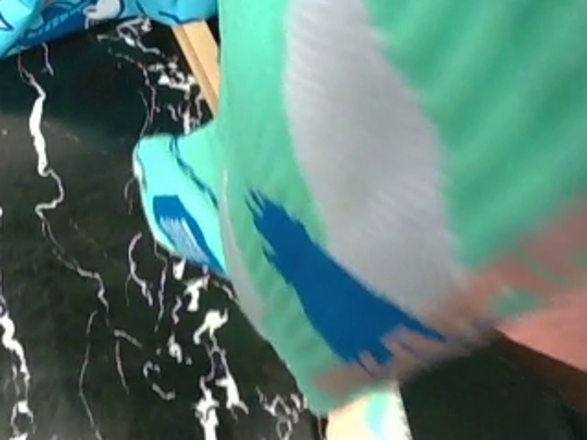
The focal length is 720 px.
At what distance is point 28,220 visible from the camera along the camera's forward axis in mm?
399

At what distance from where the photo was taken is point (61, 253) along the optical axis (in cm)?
39.8

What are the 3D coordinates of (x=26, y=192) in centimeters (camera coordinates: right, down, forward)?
(-15.5, -1.6, 40.3)

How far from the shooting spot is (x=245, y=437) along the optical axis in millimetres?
390

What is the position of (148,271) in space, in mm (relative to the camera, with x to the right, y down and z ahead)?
(-83, 29, 402)

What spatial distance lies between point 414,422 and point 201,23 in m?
0.297

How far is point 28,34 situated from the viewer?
393 millimetres

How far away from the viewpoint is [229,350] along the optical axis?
0.399 m

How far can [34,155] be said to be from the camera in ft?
1.338

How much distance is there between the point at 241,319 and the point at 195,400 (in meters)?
0.051

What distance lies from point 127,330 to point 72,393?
0.045m

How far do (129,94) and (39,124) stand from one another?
0.185 ft

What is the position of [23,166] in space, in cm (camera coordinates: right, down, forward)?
(-15.9, -3.1, 40.6)

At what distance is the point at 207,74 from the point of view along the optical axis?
41.1cm

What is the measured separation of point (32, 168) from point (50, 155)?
1.3 cm

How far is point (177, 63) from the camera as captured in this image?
0.431 meters

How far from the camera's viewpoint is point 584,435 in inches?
3.19
